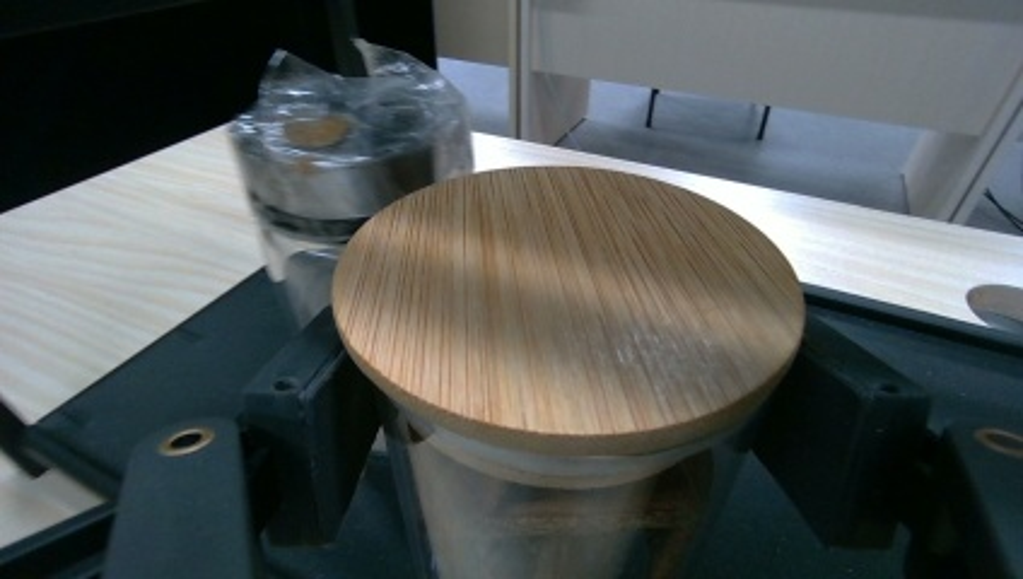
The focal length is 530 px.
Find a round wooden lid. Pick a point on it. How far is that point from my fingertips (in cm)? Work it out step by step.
Where the fingertips would meet: pixel (552, 320), depth ≈ 11.2 cm
Round wooden lid: pixel (570, 307), depth ≈ 6.3 cm
Ahead = object depth - fingertip depth = 6.3 - 11.2 = -4.9 cm
Right of the fingertips ≈ -0.2 cm
Down from the fingertips ≈ -0.4 cm
Straight-line distance = √(ahead² + right² + down²) = √((-4.9)² + (-0.2)² + (-0.4)²) = 4.9 cm
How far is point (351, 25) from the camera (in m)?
0.26
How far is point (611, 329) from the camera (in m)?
0.06
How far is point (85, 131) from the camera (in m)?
0.86
